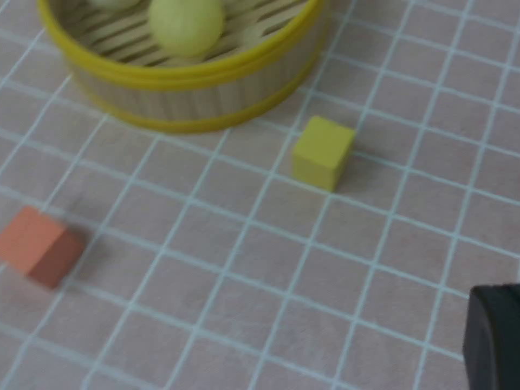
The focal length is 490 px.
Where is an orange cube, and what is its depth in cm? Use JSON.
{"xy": [35, 244], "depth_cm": 32.9}
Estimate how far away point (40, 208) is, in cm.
39.0
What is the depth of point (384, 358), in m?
0.308
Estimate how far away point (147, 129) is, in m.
0.408
